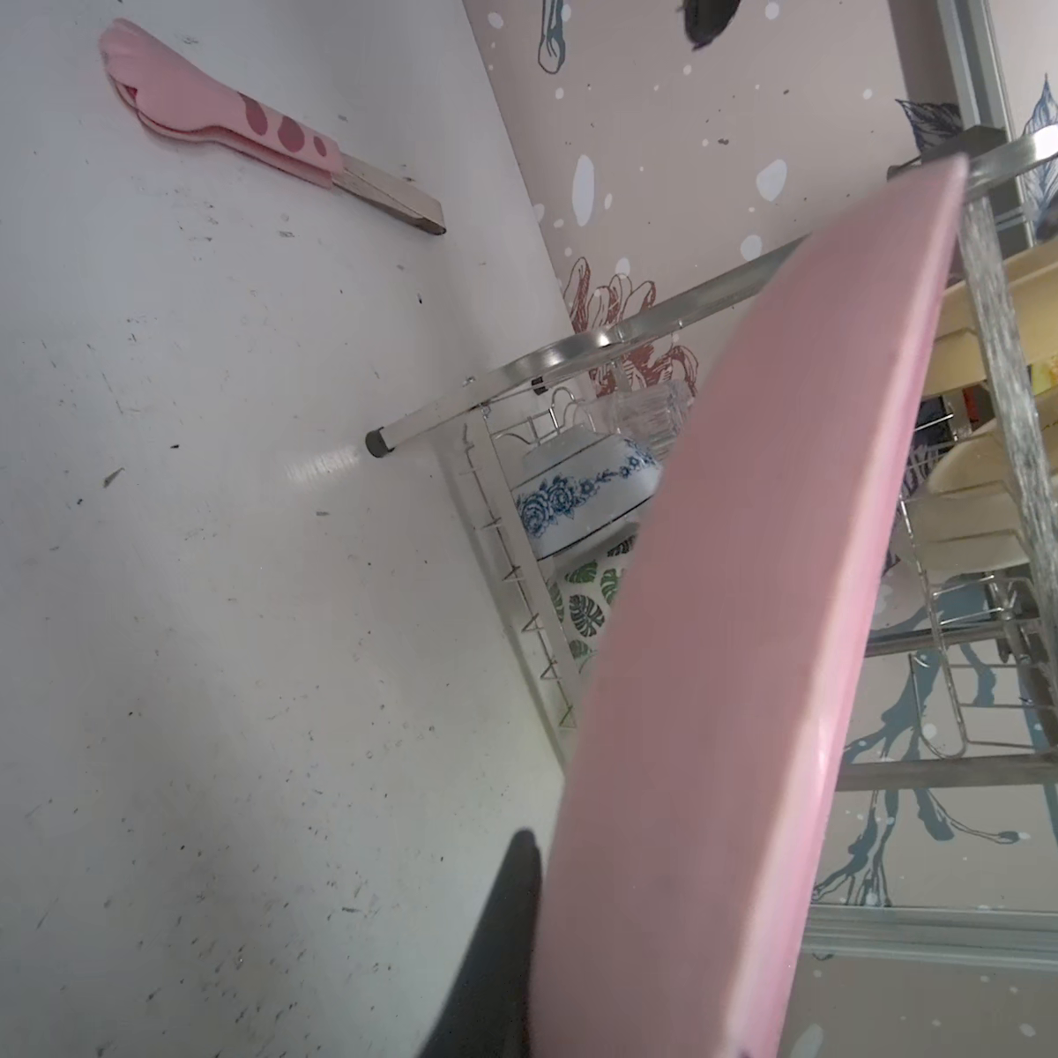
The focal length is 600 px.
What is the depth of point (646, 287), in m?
0.68
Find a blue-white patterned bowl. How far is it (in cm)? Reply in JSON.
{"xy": [588, 475], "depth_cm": 34.3}
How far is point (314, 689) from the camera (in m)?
0.30
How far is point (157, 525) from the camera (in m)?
0.26
